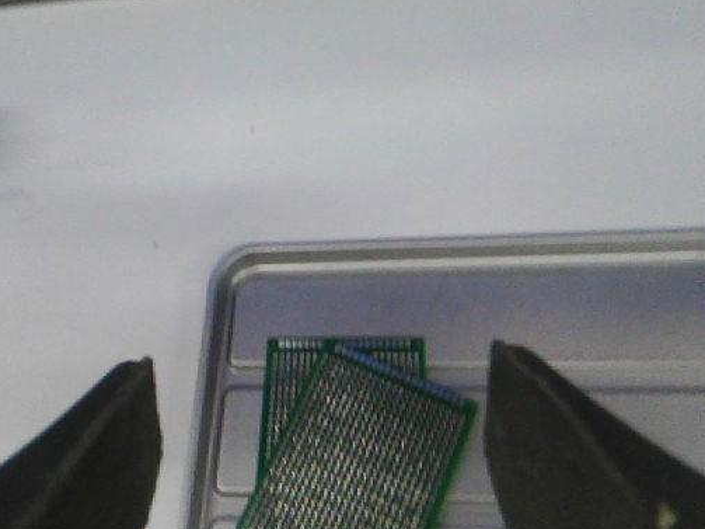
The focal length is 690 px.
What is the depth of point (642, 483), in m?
0.07
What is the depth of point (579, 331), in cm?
25.1
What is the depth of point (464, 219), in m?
0.28
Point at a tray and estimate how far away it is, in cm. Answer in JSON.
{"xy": [425, 257], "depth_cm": 27.3}
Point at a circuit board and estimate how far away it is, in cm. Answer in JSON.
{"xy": [352, 476], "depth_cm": 23.9}
